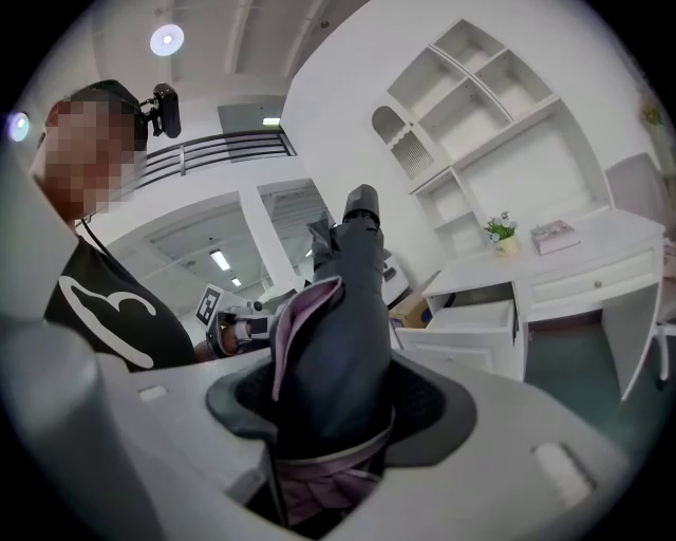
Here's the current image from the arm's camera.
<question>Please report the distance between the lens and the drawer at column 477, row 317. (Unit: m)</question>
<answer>about 0.533 metres</answer>
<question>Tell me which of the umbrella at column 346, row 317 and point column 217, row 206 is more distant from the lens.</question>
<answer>point column 217, row 206</answer>
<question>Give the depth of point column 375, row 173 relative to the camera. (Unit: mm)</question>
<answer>about 1328 millimetres</answer>
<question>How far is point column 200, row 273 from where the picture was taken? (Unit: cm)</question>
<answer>about 326.8 centimetres</answer>
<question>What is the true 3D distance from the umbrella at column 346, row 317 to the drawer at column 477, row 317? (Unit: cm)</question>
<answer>about 75.5 centimetres</answer>
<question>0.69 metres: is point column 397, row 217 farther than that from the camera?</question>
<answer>yes</answer>
